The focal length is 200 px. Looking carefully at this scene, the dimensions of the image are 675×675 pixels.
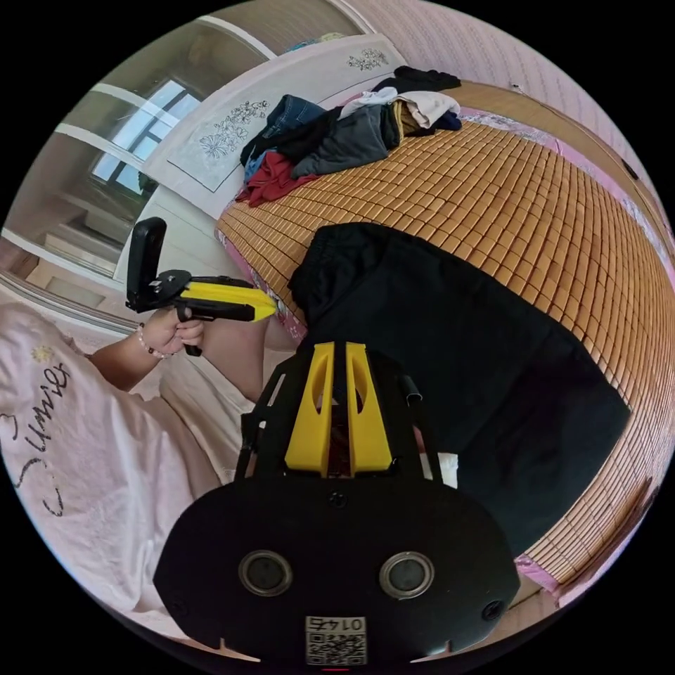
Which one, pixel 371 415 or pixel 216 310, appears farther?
pixel 216 310

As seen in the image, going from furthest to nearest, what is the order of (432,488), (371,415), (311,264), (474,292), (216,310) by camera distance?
(311,264) > (474,292) > (216,310) > (371,415) > (432,488)

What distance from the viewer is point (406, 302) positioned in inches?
11.71

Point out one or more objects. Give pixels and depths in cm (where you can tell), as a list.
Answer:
- bamboo mat [534, 190]
- black long pants [450, 337]: 26.0 cm

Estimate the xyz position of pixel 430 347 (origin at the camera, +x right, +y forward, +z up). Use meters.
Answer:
(0.133, 0.268, -0.005)

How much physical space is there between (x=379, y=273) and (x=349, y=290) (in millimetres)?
61

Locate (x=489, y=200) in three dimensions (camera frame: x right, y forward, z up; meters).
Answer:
(0.354, 0.305, 0.341)

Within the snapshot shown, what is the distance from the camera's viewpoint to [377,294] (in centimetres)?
31.6

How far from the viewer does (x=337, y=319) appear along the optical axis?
0.328m

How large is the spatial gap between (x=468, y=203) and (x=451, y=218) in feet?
0.237

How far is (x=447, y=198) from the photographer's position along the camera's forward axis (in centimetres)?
35.0

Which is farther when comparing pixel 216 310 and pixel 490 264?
pixel 490 264

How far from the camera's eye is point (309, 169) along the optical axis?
568 millimetres

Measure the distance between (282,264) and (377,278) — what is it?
32.8 centimetres

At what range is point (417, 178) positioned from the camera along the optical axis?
39.5 cm

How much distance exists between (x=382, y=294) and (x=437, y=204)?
0.969 feet

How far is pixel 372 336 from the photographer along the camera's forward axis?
0.305m

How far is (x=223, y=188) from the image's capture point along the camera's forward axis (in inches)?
33.69
